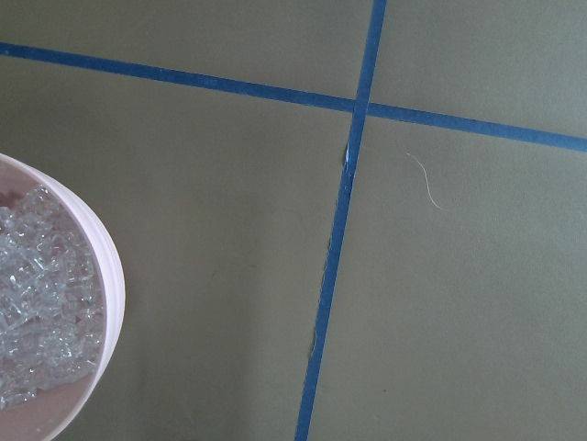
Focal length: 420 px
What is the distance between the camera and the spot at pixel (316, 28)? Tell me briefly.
Roughly 33.2 cm.
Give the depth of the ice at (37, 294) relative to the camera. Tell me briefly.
30.7 cm.
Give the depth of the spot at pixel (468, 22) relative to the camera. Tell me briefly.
The camera is 32.8 cm from the spot at pixel (468, 22).
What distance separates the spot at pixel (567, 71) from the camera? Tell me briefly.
Depth: 32.8 cm.
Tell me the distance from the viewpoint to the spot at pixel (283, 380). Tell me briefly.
The spot at pixel (283, 380) sits about 34.8 cm away.
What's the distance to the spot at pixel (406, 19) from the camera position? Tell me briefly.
Roughly 32.9 cm from the viewpoint.
